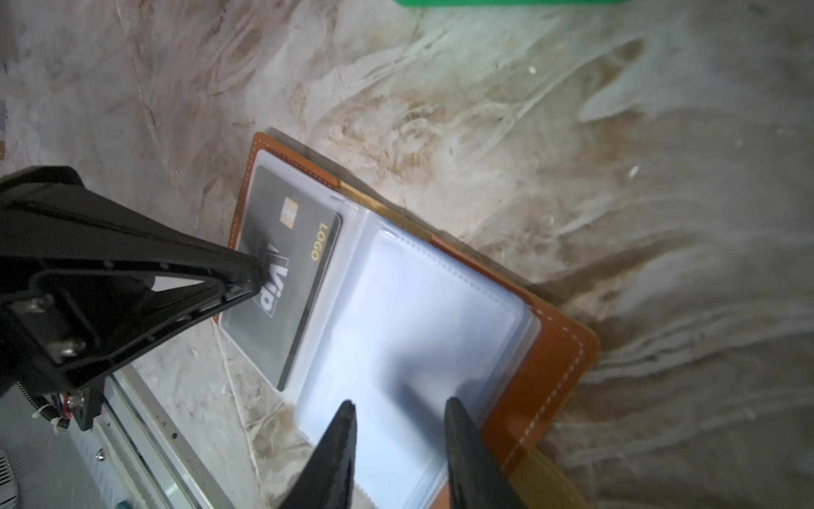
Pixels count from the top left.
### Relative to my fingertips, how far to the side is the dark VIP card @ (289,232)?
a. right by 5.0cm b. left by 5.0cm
b. left by 5.0cm

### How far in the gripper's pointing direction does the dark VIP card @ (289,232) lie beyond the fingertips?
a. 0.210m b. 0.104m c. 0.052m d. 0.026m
c. 0.052m

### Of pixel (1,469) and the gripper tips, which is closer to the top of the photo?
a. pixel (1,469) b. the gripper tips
b. the gripper tips

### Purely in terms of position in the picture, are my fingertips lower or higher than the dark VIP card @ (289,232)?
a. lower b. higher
a. lower

